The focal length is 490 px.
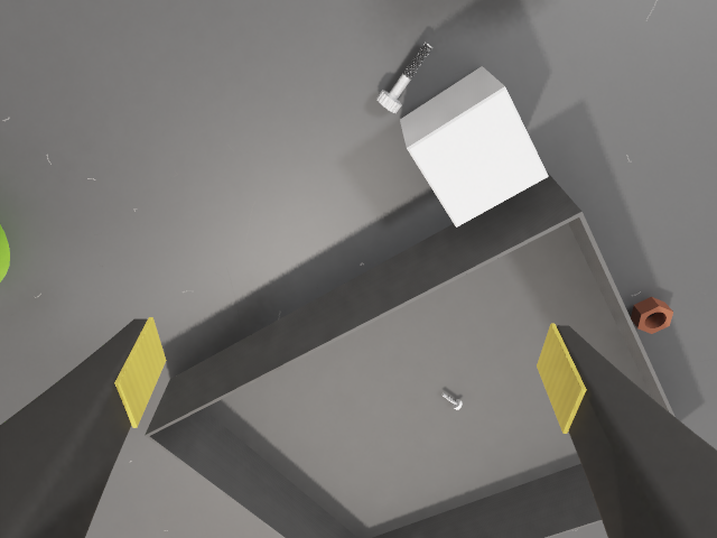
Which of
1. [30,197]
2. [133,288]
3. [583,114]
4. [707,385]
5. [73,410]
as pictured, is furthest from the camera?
[707,385]

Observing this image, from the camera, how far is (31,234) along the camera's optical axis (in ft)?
0.930

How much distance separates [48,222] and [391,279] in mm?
199

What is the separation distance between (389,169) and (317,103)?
5.1 cm

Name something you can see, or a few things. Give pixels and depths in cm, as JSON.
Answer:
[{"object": "bolt", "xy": [402, 81], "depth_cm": 22.9}, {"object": "nut", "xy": [653, 321], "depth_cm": 31.1}, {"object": "cube", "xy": [472, 146], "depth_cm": 20.8}, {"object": "tray", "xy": [387, 380], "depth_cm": 34.1}]

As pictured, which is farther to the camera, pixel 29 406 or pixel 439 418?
pixel 439 418

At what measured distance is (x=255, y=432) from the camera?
0.371 metres

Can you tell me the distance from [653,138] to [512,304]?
0.118 metres

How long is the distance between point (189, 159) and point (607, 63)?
0.701ft

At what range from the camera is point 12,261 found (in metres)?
0.293

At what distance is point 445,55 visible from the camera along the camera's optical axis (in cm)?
23.1

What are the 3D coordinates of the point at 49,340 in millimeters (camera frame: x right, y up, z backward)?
(-206, -48, -326)

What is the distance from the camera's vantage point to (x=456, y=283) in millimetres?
297

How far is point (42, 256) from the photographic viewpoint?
0.955ft

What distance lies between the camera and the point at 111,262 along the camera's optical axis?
294 millimetres

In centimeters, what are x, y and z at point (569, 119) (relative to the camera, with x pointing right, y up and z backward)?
(10.7, 7.6, -24.7)

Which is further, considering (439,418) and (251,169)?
(439,418)

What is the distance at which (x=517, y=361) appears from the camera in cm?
33.1
